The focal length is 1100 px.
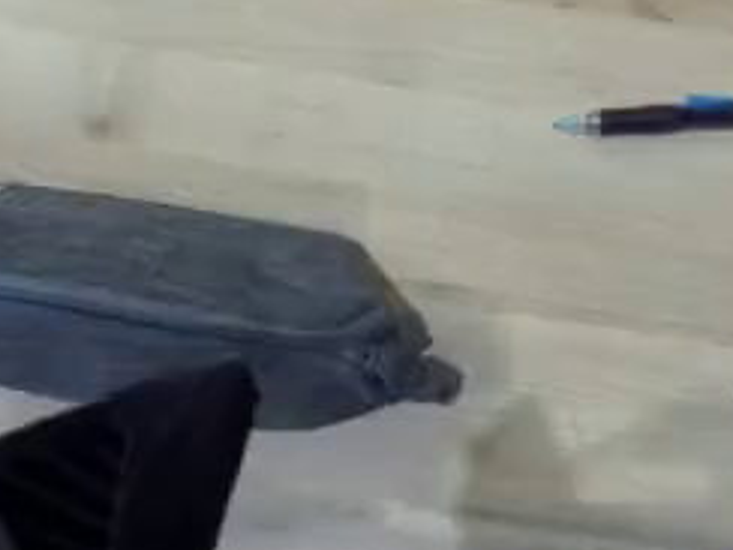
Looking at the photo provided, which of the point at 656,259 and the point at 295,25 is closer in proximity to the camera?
the point at 656,259

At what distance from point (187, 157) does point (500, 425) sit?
0.183m

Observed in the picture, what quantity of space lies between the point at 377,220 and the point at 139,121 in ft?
0.385

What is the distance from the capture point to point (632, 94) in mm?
471

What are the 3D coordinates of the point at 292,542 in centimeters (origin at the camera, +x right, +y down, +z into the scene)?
(-3.0, 11.4, 47.0)

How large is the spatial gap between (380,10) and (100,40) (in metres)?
0.128

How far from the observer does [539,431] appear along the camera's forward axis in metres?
0.458

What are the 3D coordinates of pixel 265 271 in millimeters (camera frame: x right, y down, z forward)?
(-37, -1, 422)

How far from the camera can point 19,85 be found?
522mm

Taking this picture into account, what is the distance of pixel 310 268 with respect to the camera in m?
0.433

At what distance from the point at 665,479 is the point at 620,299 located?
0.078 m

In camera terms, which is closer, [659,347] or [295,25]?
[659,347]

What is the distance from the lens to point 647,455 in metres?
0.448

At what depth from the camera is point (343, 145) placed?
49.1 cm

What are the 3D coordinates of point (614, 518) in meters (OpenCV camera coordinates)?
(0.103, 0.102, 0.447)

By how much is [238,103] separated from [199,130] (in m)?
0.021

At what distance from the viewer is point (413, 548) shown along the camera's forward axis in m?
0.461

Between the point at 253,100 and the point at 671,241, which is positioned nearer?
the point at 671,241

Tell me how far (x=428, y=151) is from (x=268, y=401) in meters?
0.131

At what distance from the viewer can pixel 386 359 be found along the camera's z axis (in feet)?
1.401

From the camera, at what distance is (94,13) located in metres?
0.521
